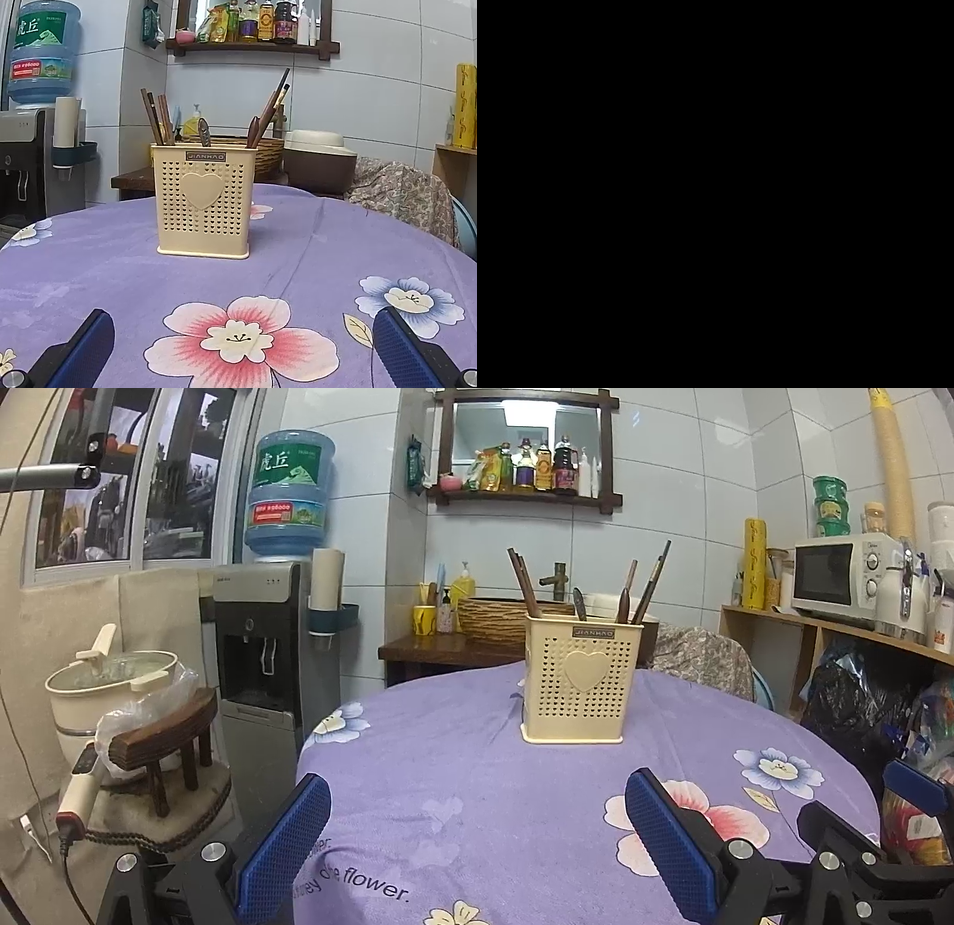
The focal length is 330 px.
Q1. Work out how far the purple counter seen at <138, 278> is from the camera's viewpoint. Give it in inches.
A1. 14.7

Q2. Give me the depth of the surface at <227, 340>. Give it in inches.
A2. 10.6

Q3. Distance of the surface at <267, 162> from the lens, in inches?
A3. 43.1

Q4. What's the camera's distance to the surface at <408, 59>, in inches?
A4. 48.9

